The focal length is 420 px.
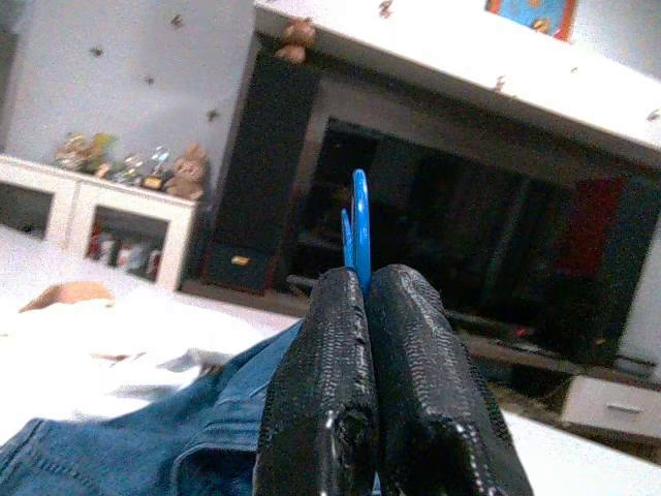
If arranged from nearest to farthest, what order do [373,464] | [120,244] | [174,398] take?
[373,464] < [174,398] < [120,244]

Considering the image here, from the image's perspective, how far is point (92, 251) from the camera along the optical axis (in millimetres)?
1352

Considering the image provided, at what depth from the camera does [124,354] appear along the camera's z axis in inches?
15.12

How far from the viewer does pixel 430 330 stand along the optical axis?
0.069m

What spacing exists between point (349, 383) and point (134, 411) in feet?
1.143

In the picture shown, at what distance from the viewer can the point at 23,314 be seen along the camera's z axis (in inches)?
15.89

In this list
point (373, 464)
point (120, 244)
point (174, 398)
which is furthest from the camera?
point (120, 244)

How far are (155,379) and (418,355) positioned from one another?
1.247ft

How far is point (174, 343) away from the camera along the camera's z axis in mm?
422

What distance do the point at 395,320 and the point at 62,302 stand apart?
48.4cm

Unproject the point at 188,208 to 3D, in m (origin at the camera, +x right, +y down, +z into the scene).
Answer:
(-0.455, -0.110, 1.335)

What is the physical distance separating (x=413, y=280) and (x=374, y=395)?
3.2cm

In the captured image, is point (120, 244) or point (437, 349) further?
point (120, 244)

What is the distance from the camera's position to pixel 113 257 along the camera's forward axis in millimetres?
1378

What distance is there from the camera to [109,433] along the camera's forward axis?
28.5 centimetres

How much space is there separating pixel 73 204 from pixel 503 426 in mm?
1481

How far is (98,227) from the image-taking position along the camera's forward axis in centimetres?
134.0

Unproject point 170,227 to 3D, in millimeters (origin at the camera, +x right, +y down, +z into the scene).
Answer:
(-510, -48, 1330)

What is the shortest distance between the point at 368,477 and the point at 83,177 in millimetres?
1476

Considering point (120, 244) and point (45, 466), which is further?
point (120, 244)

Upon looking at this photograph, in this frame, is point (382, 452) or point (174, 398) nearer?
point (382, 452)

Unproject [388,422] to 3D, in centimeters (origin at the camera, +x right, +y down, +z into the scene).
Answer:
(0.8, 2.6, 6.1)

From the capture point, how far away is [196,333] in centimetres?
45.7
